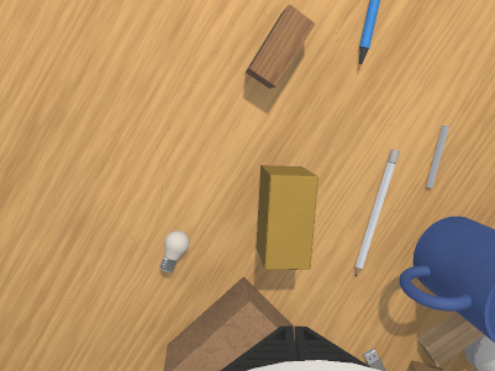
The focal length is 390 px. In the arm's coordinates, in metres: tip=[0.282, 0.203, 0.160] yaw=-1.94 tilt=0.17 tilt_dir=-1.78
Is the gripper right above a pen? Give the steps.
Pen: at (373, 5)
Spot straight below the gripper: (239, 201)
Offset right in the picture: about 0.104 m
Offset up in the picture: about 0.163 m
Picture right, in the arm's axes = (cos(yaw), sin(yaw)) = (cos(-1.94), sin(-1.94)) = (-0.361, -0.933)
Picture up, in the arm's axes = (-sin(yaw), cos(yaw)) = (0.933, -0.361)
Move = offset right * picture right + offset up * picture up = 0.104 * (-0.361, -0.933) + 0.163 * (0.933, -0.361) = (0.115, -0.156) m
Goal = tip + move = (0.282, 0.203) + (0.115, -0.156) = (0.397, 0.047) m
Distance to move = sqrt(0.115^2 + (-0.156)^2) = 0.194 m
Lined up (within 0.02 m)? 0.194 >= 0.02, so no
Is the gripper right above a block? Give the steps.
Block: at (287, 217)
Spot straight below the gripper: (239, 201)
Offset right in the picture: about 0.030 m
Offset up in the picture: about 0.000 m
Picture right, in the arm's axes = (cos(yaw), sin(yaw)) = (cos(-1.94), sin(-1.94)) = (-0.361, -0.933)
Picture up, in the arm's axes = (-sin(yaw), cos(yaw)) = (0.933, -0.361)
Move = offset right * picture right + offset up * picture up = 0.030 * (-0.361, -0.933) + 0.000 * (0.933, -0.361) = (-0.011, -0.028) m
Goal = tip + move = (0.282, 0.203) + (-0.011, -0.028) = (0.271, 0.175) m
Distance to move = sqrt((-0.011)^2 + (-0.028)^2) = 0.030 m
Lined up (within 0.02 m)? 0.030 >= 0.02, so no
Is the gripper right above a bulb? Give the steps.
Bulb: at (173, 249)
Spot straight below the gripper: (239, 201)
Offset right in the picture: about -0.056 m
Offset up in the picture: about -0.035 m
Picture right, in the arm's axes = (cos(yaw), sin(yaw)) = (cos(-1.94), sin(-1.94)) = (-0.361, -0.933)
Picture up, in the arm's axes = (-sin(yaw), cos(yaw)) = (0.933, -0.361)
Move = offset right * picture right + offset up * picture up = -0.056 * (-0.361, -0.933) + (-0.035) * (0.933, -0.361) = (-0.012, 0.065) m
Goal = tip + move = (0.282, 0.203) + (-0.012, 0.065) = (0.270, 0.268) m
Distance to move = sqrt((-0.012)^2 + 0.065^2) = 0.066 m
Lined up (within 0.02 m)? 0.066 >= 0.02, so no
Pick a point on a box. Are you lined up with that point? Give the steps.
Box: at (220, 337)
Spot straight below the gripper: (239, 201)
Offset right in the picture: about -0.020 m
Offset up in the picture: about -0.099 m
Picture right, in the arm's axes = (cos(yaw), sin(yaw)) = (cos(-1.94), sin(-1.94)) = (-0.361, -0.933)
Picture up, in the arm's axes = (-sin(yaw), cos(yaw)) = (0.933, -0.361)
Move = offset right * picture right + offset up * picture up = -0.020 * (-0.361, -0.933) + (-0.099) * (0.933, -0.361) = (-0.085, 0.054) m
Goal = tip + move = (0.282, 0.203) + (-0.085, 0.054) = (0.197, 0.257) m
Distance to move = sqrt((-0.085)^2 + 0.054^2) = 0.101 m
Lined up (within 0.02 m)? 0.101 >= 0.02, so no
